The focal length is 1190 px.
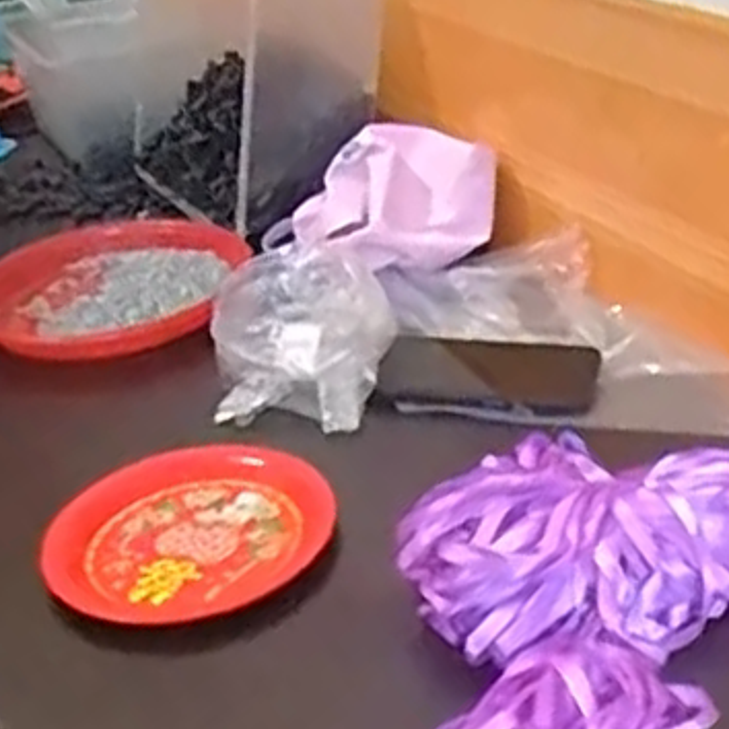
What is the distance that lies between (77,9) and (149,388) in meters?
1.016

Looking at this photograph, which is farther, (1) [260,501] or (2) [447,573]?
(1) [260,501]

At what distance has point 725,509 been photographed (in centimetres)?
62.1

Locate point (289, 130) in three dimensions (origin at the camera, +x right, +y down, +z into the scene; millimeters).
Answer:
(-70, -220, 1129)

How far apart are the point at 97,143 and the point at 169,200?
11.92 inches

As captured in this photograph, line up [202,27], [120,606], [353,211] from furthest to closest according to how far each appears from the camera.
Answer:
[202,27], [353,211], [120,606]

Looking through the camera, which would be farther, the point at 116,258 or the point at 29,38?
the point at 29,38

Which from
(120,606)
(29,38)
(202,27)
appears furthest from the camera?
(29,38)

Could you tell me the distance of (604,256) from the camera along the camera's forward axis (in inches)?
36.49

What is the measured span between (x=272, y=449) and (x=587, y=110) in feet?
1.359

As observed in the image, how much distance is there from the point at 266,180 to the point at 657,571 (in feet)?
2.143

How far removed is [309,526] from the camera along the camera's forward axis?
72.3cm

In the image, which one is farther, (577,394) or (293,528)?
(577,394)

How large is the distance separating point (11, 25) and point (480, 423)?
1.142 metres

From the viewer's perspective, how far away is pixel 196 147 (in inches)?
50.43

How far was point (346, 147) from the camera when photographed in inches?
42.18

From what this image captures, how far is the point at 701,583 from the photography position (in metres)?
0.606

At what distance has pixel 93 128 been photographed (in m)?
1.496

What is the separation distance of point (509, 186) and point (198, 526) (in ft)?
1.537

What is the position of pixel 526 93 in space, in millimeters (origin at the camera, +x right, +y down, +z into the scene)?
(141, -237, 1032)

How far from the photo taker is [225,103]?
1.269 meters

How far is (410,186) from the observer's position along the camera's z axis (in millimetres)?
1065

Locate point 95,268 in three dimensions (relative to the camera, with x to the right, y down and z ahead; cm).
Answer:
(-25.3, -9.1, 114.6)
